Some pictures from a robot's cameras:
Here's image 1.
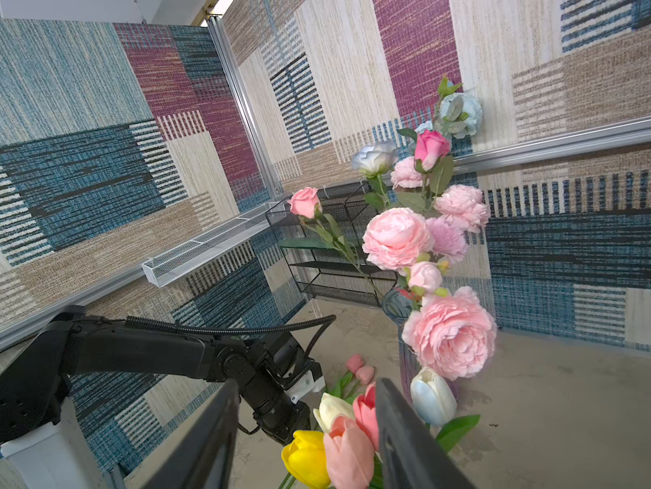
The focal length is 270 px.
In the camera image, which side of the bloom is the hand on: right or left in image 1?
left
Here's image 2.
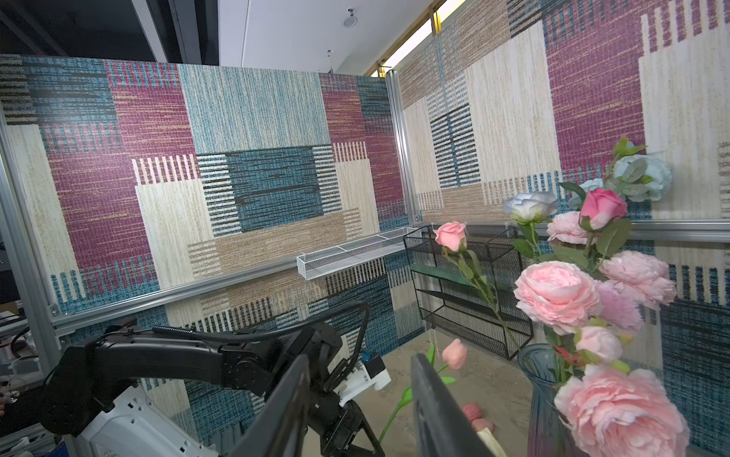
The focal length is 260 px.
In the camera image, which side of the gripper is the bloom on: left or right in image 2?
right
